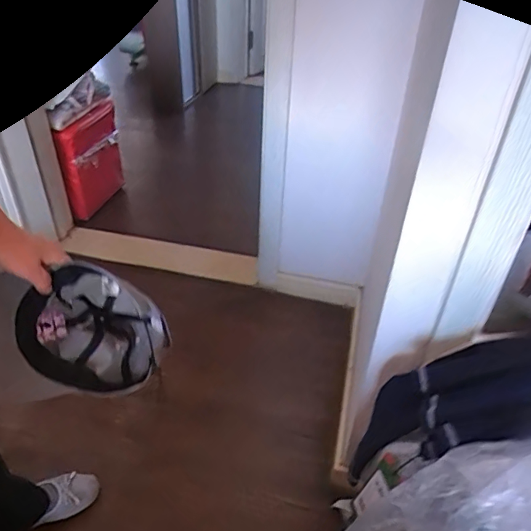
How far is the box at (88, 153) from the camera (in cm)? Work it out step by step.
Opposite edges: (110, 99), (77, 220)
Physical size ≈ 47.6 cm
Apparent size = √((110 - 77)² + (220 - 99)²) = 125 px
Focal length ≈ 460 px
Distance = focal length · physical size / apparent size = 460 · 47.6 / 125 = 175.2 cm
